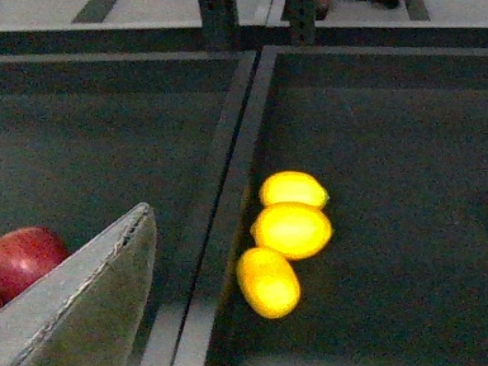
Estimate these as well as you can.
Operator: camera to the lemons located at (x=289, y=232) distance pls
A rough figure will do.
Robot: 0.57 m
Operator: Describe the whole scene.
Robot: Two dark, shallow bins sit side by side with raised edges between them. Three yellow, lemon-like objects lie in the right one, and a round red object is at the left, partly hidden by a grey gripper finger. Part of a lighter background shows along the top.
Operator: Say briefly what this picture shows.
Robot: A wrist or gripper camera looks down at dark bins holding some fruit-like objects.
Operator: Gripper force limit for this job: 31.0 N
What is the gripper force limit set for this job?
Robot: 31.0 N
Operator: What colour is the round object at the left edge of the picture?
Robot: Dark red
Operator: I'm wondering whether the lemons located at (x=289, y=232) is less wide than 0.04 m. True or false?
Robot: False
